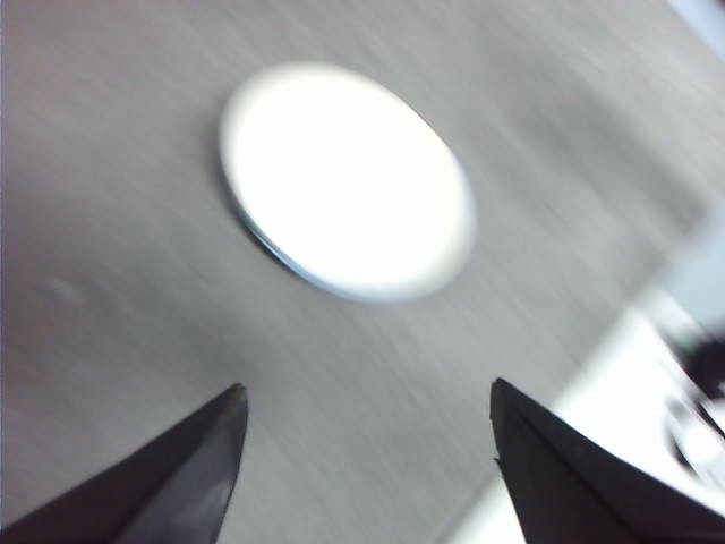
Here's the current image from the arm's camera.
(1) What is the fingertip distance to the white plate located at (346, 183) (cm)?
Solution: Distance is 33.4 centimetres.
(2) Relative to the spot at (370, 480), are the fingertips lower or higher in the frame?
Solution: In the frame, the fingertips appear higher than the spot at (370, 480).
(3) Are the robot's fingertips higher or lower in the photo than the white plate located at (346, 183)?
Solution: The robot's fingertips are lower in the photo.
